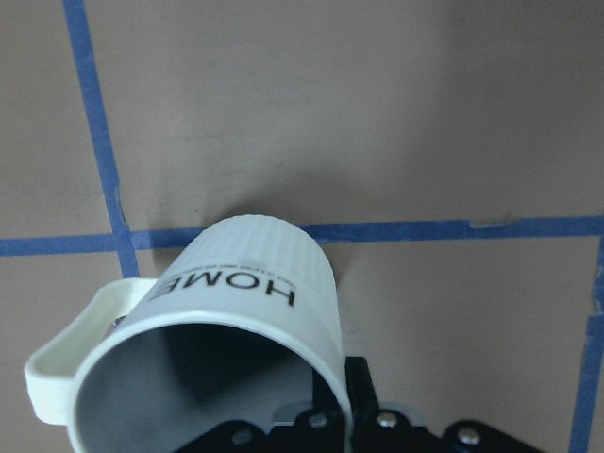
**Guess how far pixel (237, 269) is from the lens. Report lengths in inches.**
It's about 5.6 inches away.

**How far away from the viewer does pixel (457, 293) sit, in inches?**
The camera is 9.2 inches from pixel (457, 293).

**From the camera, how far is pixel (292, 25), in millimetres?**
Roughly 206 millimetres.

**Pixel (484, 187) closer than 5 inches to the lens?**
no

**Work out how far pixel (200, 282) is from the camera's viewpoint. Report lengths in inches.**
Looks like 5.3 inches.

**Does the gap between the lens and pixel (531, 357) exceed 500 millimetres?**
no

